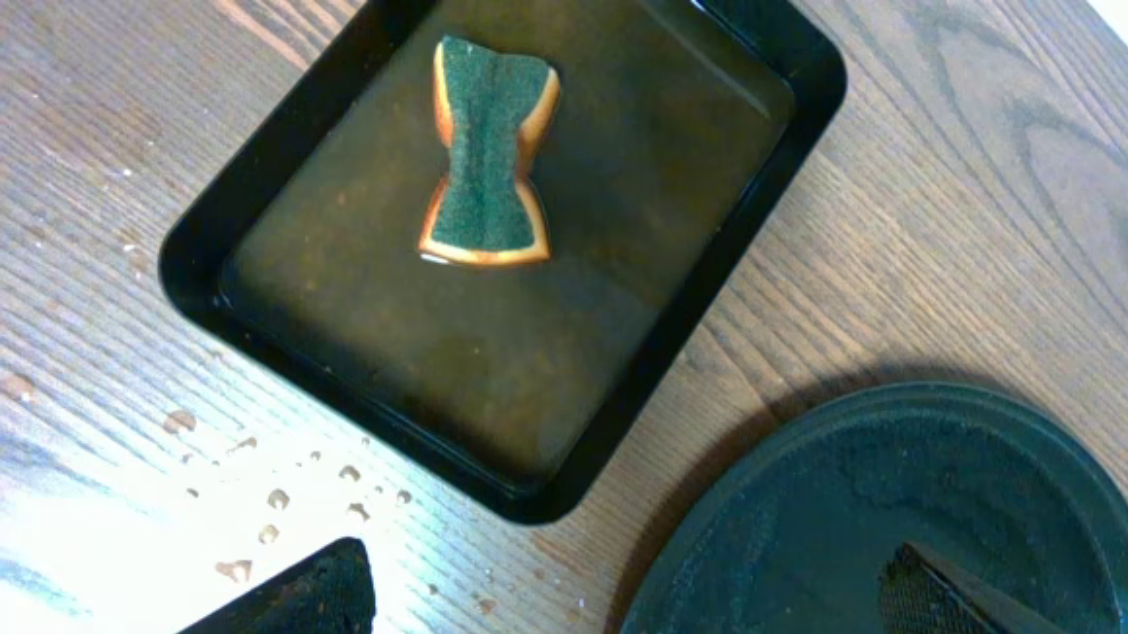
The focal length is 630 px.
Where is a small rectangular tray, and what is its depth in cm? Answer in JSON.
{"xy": [494, 366], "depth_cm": 29.5}
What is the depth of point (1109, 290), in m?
0.401
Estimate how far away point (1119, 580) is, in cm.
38.7
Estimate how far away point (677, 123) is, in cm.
31.9
